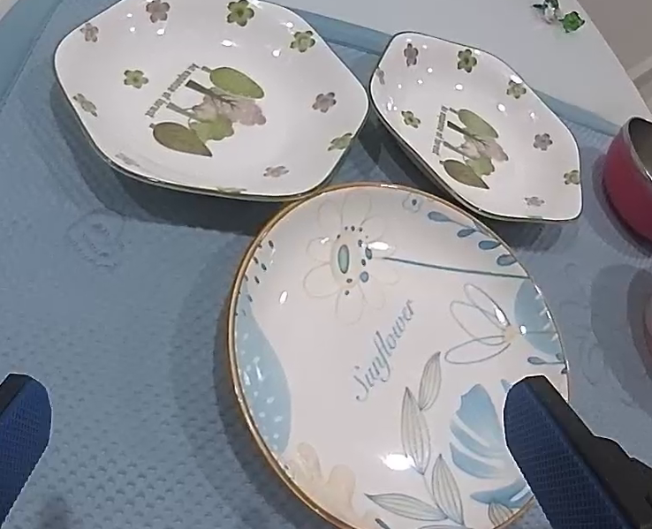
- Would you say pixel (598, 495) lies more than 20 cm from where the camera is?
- No.
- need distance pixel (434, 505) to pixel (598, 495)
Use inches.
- 7.3 in.
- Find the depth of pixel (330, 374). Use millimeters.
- 266 mm.
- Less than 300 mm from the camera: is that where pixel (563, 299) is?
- No.
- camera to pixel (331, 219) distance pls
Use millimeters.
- 299 mm.
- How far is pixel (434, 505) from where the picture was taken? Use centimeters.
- 24.5 cm.
